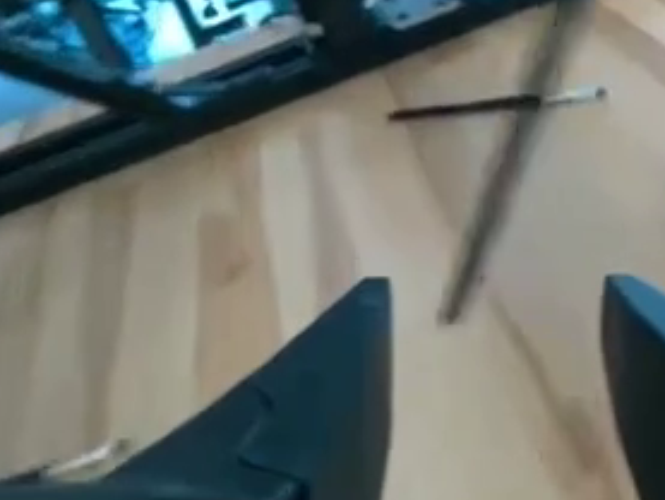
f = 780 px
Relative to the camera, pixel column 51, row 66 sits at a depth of 54.8 cm.
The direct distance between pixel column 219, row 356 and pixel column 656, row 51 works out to 30.7 cm.
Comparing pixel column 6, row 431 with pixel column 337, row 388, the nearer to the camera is pixel column 337, row 388.
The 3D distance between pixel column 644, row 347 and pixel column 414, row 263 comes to 30.0 cm.
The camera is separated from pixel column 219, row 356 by 38.8 cm.
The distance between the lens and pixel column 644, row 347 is 8.6 cm.
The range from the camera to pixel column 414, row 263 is 38.7 cm.
